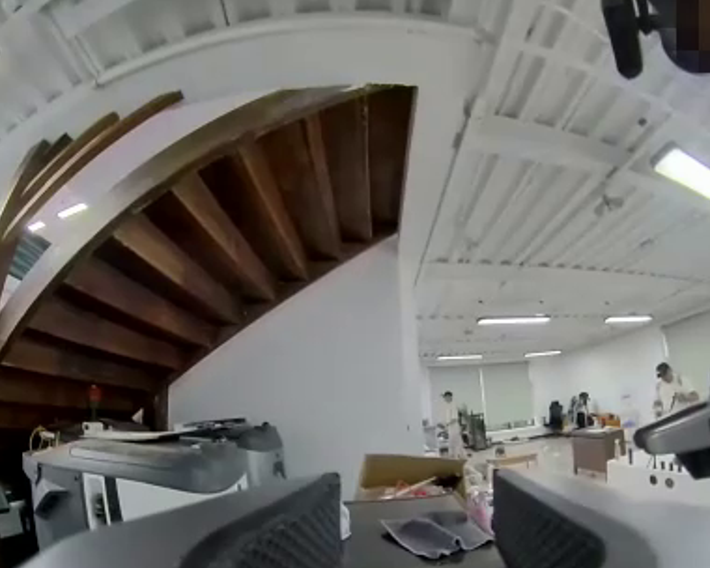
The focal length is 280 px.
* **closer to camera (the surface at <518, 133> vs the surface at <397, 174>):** The surface at <518, 133>.
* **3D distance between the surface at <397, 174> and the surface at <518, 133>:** 0.74 m.
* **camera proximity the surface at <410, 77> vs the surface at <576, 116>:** The surface at <410, 77>.
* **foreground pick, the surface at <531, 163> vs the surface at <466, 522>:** The surface at <466, 522>.
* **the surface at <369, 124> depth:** 1.38 m.
